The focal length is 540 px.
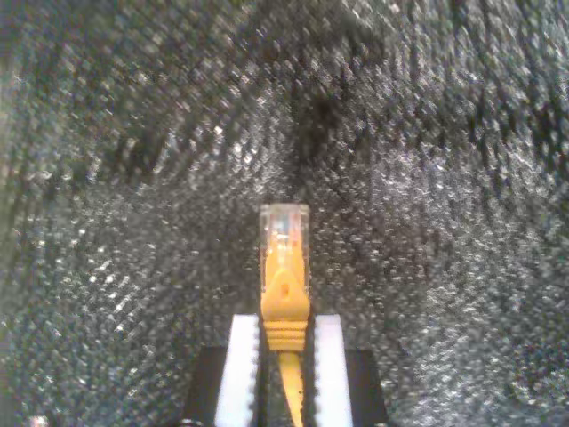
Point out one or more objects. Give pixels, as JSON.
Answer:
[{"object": "plug", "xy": [284, 226]}]

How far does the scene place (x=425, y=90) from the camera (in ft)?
1.103

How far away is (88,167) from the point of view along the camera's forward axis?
36.5 cm

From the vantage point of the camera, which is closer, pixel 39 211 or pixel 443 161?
pixel 443 161

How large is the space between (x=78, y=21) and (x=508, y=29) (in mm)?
276

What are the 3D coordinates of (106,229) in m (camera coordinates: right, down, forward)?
(-0.123, 0.012, 0.363)

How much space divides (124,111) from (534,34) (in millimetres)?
262

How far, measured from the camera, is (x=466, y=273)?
0.335m

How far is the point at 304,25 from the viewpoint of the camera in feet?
1.128

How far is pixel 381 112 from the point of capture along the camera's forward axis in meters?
0.340

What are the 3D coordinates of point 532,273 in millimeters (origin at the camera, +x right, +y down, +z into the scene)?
(146, 38, 330)

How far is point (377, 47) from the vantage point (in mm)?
339

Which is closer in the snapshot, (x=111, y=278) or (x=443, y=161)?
(x=443, y=161)

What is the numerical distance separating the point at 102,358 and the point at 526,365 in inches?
10.60

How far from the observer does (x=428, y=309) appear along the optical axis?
337 millimetres

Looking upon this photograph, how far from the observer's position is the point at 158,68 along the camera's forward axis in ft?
1.175

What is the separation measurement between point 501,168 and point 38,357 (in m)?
0.327
